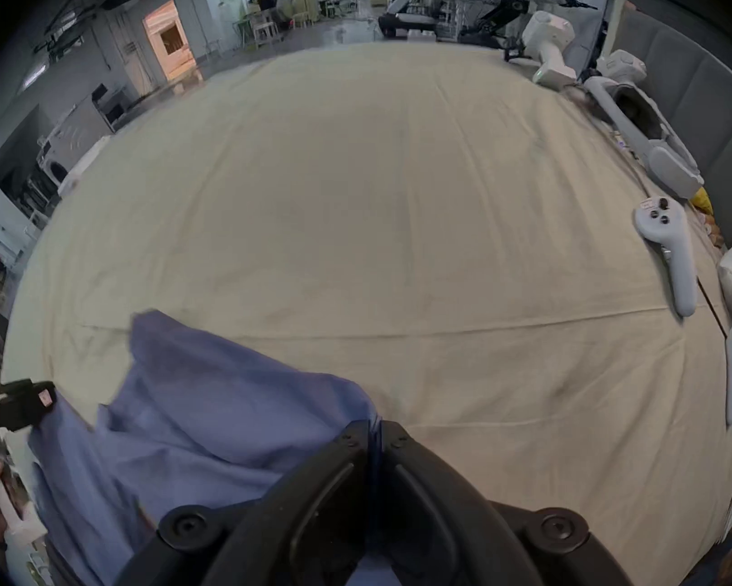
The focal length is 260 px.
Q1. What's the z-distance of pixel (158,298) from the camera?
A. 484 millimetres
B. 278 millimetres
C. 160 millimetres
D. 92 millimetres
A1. C

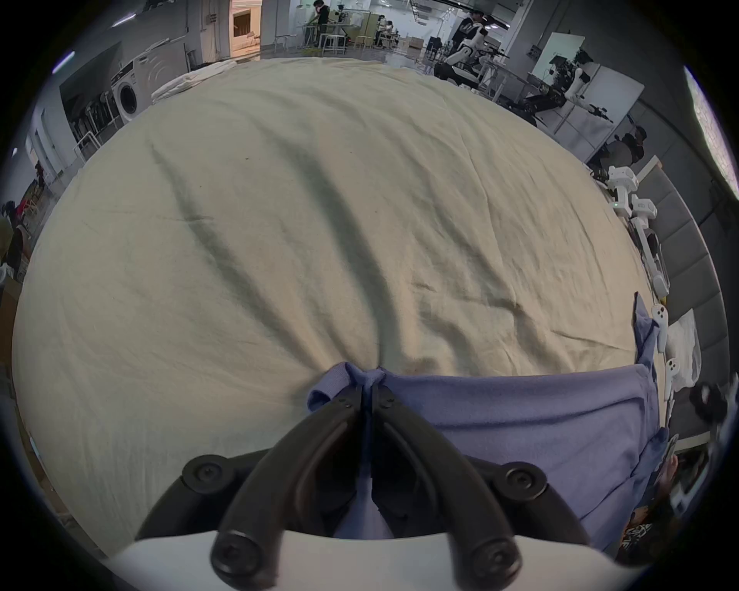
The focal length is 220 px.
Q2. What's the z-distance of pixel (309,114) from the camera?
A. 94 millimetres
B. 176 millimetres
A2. B

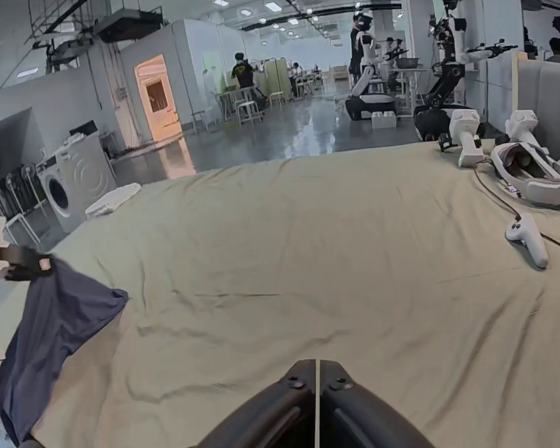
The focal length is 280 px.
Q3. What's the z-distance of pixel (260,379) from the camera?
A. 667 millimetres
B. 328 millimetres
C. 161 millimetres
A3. B

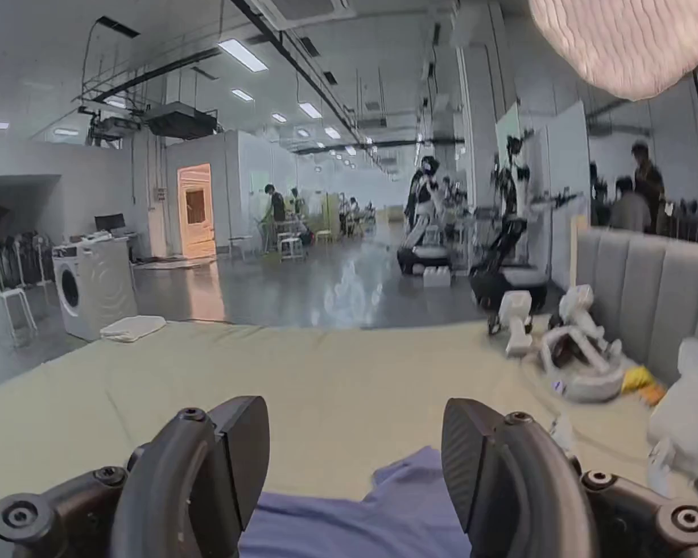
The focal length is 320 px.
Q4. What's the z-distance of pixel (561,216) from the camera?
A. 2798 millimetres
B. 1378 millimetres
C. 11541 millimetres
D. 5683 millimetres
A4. A

